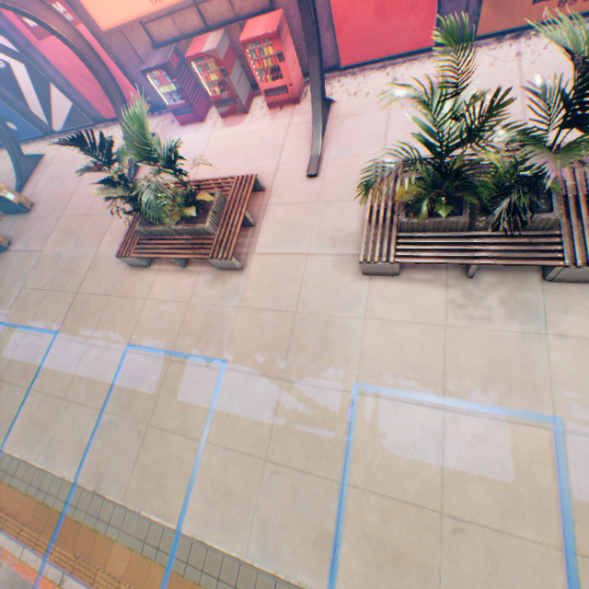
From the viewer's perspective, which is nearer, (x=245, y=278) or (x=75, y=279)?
(x=245, y=278)

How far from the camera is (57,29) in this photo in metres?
8.27

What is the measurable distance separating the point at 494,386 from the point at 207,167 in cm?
973

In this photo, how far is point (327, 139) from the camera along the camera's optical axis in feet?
27.7

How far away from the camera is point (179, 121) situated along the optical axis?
11047 mm

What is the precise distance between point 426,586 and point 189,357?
5906 millimetres

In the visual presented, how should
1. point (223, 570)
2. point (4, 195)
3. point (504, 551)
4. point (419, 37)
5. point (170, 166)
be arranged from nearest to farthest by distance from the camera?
point (504, 551) < point (223, 570) < point (170, 166) < point (419, 37) < point (4, 195)

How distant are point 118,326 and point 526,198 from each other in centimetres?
956

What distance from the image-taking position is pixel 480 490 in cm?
445

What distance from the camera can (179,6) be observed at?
8.28 meters

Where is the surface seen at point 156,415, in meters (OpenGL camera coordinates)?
(-3.15, -2.77, -6.74)

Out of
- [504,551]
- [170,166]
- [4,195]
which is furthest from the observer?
[4,195]

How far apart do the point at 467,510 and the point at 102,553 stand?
22.7 ft

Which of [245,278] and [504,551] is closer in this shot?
[504,551]

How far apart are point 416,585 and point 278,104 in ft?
39.1

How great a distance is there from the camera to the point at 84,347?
8.34m

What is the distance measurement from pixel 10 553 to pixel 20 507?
861mm

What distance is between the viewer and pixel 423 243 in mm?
5664

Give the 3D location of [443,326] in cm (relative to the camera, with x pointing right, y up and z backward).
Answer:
(278, -59, -551)

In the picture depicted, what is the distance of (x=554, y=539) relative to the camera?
4012 millimetres

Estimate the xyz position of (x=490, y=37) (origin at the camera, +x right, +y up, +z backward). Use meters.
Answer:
(5.18, 6.78, -7.76)

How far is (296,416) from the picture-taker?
5734mm

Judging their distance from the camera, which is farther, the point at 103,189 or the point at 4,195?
the point at 4,195
